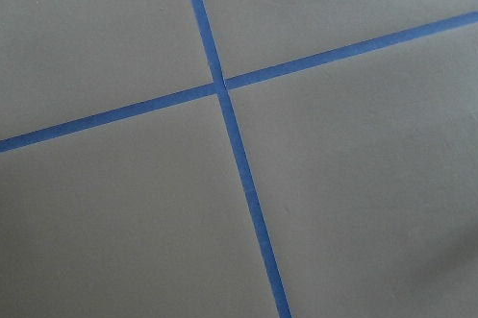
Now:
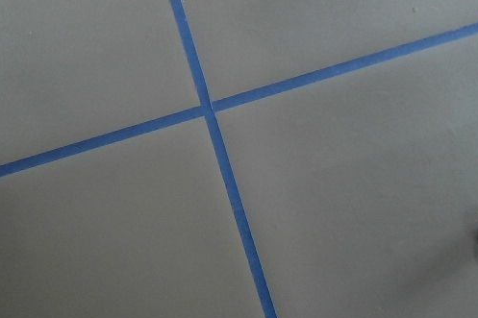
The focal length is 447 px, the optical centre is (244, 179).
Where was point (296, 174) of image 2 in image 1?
[311, 156]
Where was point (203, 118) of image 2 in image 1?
[215, 96]
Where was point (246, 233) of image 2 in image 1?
[258, 216]
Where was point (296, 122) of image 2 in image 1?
[312, 102]
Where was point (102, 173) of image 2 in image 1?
[109, 150]
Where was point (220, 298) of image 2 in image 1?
[230, 282]
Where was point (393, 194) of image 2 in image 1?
[411, 179]
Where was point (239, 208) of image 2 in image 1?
[251, 190]
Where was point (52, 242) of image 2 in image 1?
[56, 221]
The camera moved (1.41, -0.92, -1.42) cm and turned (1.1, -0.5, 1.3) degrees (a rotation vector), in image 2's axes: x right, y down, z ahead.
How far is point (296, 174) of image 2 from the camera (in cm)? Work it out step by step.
Match in image 1: (311, 156)
Lens distortion: small
With the camera's turn undone = (311, 156) rotated by (-1.1, 0.5, -1.3) degrees = (314, 163)
Parallax in x = 314 - 296 = 18 px
Pixels from centre = 314 - 244 = 70 px
Depth = (focal length · move right - pixels from centre · move ahead) / parallax = (447 · 1.41 - 70 · (-1.42)) / 18 = (630.27 - (-99.4)) / 18 = 729.67 / 18 = 40.5 cm
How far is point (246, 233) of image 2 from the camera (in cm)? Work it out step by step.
Match in image 1: (258, 216)
Lens distortion: small
With the camera's turn undone = (258, 216) rotated by (-1.1, 0.5, -1.3) degrees = (263, 224)
Parallax in x = 263 - 246 = 17 px
Pixels from centre = 263 - 244 = 19 px
Depth = (focal length · move right - pixels from centre · move ahead) / parallax = (447 · 1.41 - 19 · (-1.42)) / 17 = (630.27 - (-26.98)) / 17 = 657.25 / 17 = 38.7 cm
